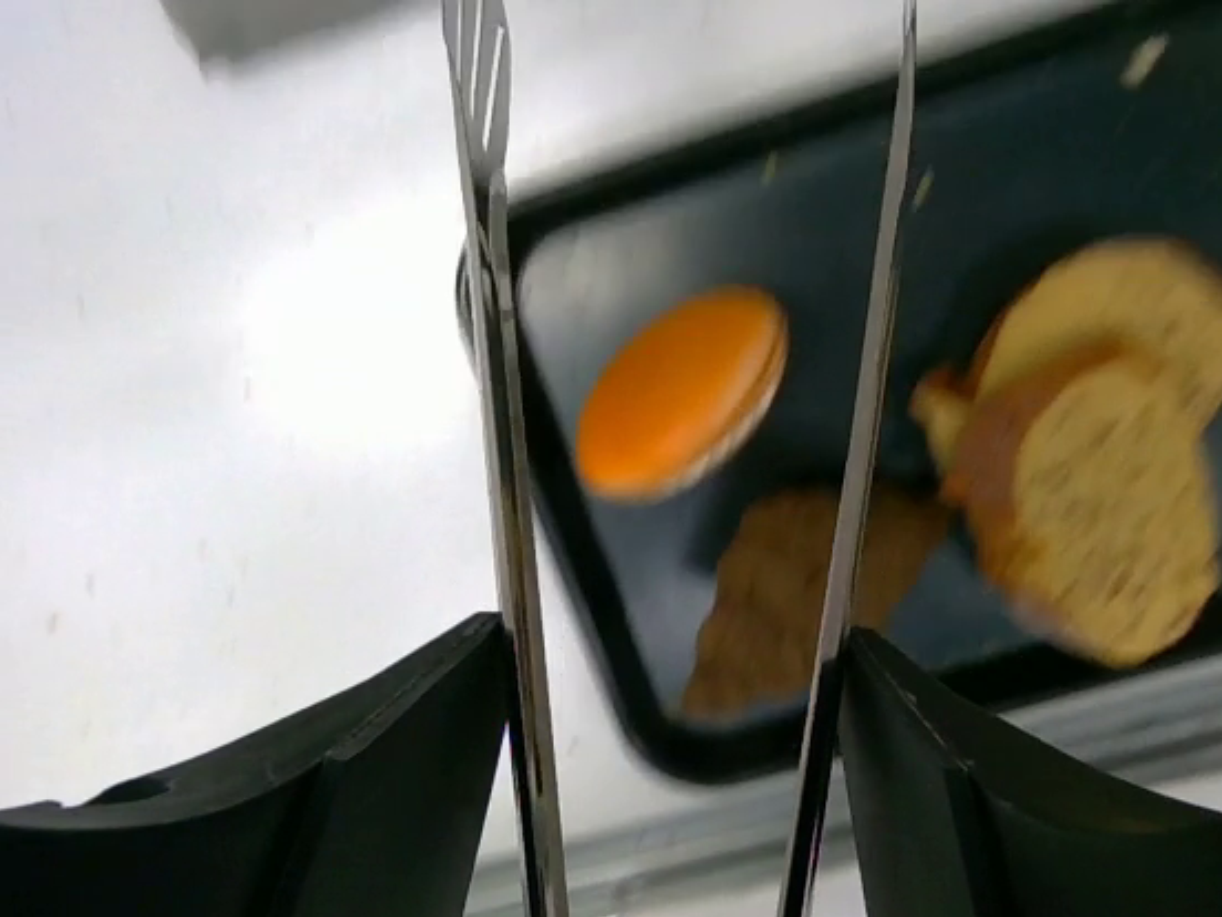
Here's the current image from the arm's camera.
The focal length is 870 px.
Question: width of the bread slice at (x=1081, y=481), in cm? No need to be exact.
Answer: I'd put it at 8 centimetres.

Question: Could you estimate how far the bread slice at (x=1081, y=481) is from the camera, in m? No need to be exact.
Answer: Around 0.29 metres.

